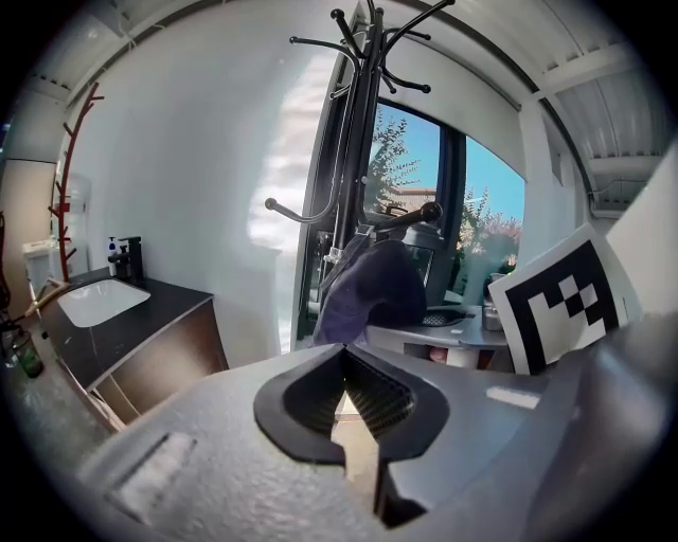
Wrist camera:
Q: How far are the spot at (230,348) and the spot at (216,300) from each other, in cm? Roughly is fine.
A: In the real scene, the spot at (230,348) and the spot at (216,300) are separated by 22 centimeters, point to point.
Q: How far are the spot at (366,146) and the spot at (232,249) from each other, in cm? Roughly is fine.
A: In the real scene, the spot at (366,146) and the spot at (232,249) are separated by 47 centimeters, point to point.
Q: How far are the spot at (266,275) and the spot at (303,307) from each other, in cm? Roughly is fine.
A: In the real scene, the spot at (266,275) and the spot at (303,307) are separated by 36 centimeters, point to point.
Q: Check: the spot at (230,348) nearer than 28 centimeters to camera?
A: No
Q: nearer the camera? the spot at (216,300) or the spot at (303,307)
A: From the camera's viewpoint, the closer of the spot at (216,300) and the spot at (303,307) is the spot at (216,300).
Q: distance from camera to the spot at (366,146), in cm? Roughly is fine.
A: The camera sees the spot at (366,146) at a depth of 21 centimeters.
Q: depth from camera for the spot at (232,249)
(in cm) Roughly is fine.
A: From where the picture was taken, the spot at (232,249) is about 45 centimeters away.
